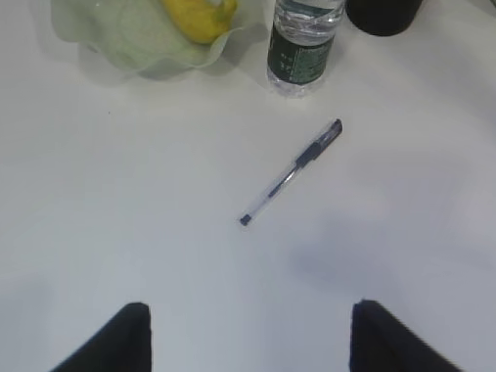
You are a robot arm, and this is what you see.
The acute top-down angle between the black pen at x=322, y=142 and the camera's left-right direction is 46 deg.
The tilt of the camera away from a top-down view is 25 deg.
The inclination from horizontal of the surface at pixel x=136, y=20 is 1 deg.
